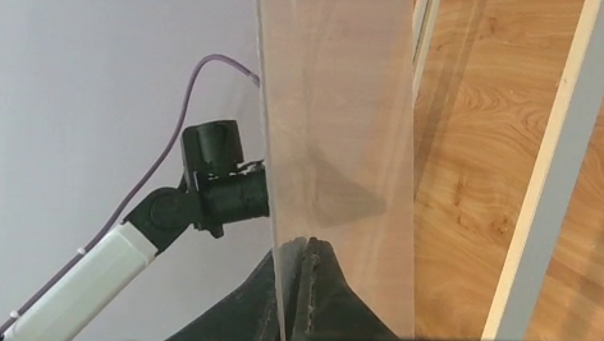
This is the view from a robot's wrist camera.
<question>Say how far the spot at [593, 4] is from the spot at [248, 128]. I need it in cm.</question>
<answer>About 64.1cm.</answer>
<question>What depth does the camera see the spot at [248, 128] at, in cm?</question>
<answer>Roughly 89.8cm.</answer>
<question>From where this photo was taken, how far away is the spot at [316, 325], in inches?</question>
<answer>About 3.3in.</answer>
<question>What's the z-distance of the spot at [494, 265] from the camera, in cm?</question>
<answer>The camera is 49.9cm from the spot at [494, 265].</answer>
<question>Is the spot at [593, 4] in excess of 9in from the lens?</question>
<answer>yes</answer>
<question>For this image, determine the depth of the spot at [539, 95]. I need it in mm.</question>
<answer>Estimated at 487mm.</answer>
